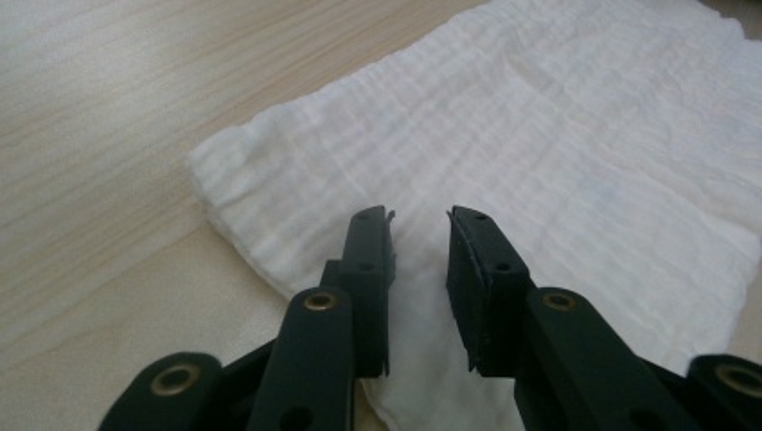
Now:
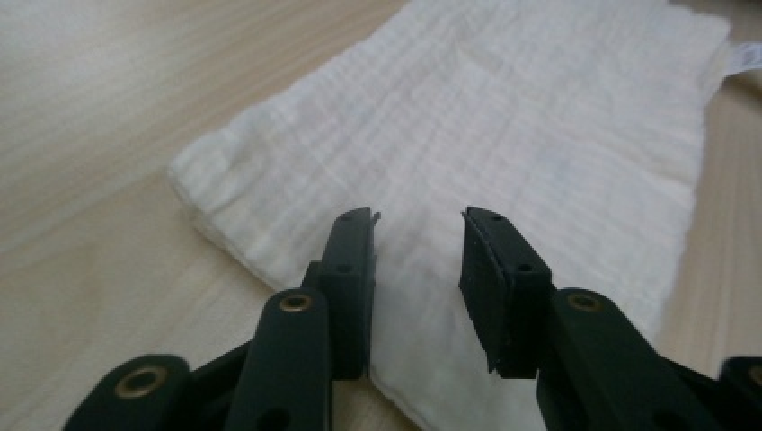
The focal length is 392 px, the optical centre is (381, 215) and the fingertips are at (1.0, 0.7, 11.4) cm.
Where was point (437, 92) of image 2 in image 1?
[477, 104]
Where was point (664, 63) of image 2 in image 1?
[734, 98]
